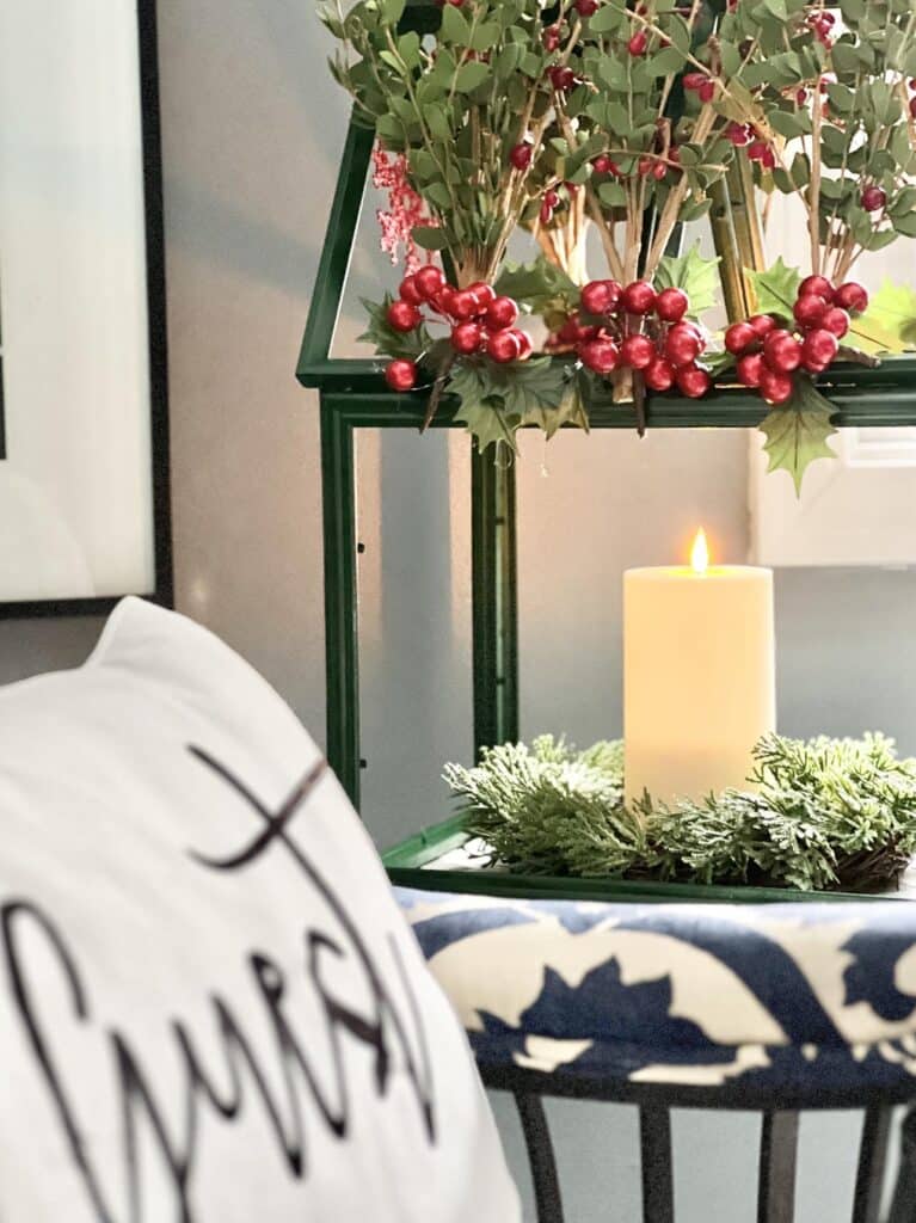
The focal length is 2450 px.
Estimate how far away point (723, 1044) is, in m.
0.856
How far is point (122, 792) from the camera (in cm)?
81.6
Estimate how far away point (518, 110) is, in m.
1.159
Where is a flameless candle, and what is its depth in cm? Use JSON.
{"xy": [695, 676], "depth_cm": 118.4}
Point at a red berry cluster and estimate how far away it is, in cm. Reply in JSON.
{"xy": [461, 318], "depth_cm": 112.7}
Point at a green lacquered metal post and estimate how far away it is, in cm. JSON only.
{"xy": [340, 597], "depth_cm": 119.0}
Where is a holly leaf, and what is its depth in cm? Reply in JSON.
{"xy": [799, 431], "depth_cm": 110.1}
